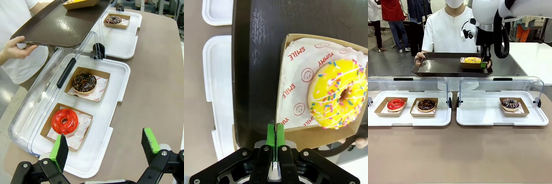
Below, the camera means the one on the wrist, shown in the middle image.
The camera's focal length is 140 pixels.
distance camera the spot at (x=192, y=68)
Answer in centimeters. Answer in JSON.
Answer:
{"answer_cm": 35.1}
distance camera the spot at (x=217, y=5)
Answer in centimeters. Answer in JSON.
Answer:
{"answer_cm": 30.2}
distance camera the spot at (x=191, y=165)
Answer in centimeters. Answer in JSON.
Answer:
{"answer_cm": 45.5}
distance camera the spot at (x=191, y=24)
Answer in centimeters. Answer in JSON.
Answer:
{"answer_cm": 31.1}
